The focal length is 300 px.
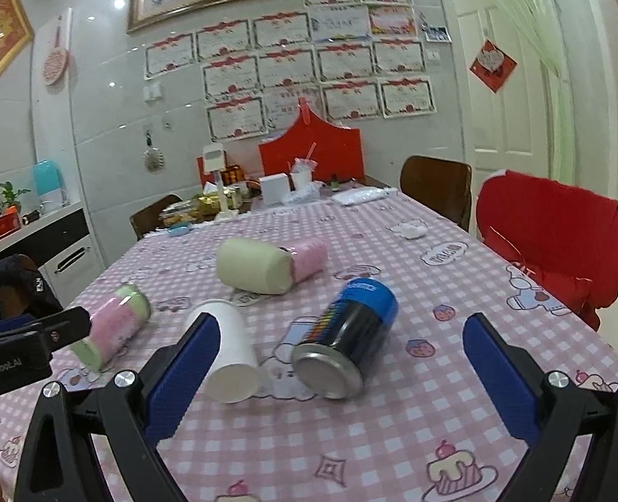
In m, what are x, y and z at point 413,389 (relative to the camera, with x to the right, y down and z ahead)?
(0.088, 0.123, 0.236)

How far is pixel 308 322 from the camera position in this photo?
1.195 feet

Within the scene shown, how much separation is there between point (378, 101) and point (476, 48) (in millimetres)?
1326

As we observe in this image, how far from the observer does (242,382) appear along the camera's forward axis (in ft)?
0.825

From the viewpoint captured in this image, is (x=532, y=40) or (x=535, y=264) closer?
(x=535, y=264)

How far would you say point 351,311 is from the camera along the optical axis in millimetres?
257

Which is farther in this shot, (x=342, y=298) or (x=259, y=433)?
(x=342, y=298)

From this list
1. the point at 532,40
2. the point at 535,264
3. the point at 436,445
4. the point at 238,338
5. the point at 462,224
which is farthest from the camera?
the point at 532,40

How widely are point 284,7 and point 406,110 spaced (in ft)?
2.599

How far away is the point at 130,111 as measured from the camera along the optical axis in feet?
4.020

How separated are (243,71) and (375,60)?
627 millimetres

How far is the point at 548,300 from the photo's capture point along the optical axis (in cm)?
28.1

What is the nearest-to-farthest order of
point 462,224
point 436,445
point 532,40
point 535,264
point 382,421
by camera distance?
point 436,445
point 382,421
point 535,264
point 462,224
point 532,40

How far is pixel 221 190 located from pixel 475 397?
87.3 cm

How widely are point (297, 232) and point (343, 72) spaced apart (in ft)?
3.180

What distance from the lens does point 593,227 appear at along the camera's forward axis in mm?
360

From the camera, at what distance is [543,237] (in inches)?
19.25

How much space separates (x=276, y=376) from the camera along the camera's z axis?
0.936ft

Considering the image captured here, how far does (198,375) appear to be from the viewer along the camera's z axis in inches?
3.81

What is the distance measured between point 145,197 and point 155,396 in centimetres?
157.3

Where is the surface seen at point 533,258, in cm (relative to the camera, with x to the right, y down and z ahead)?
(47.1, 2.3, 51.7)

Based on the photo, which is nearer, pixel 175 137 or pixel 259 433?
pixel 259 433

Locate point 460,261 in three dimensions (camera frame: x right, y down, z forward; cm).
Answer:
(23.1, 1.8, 42.7)
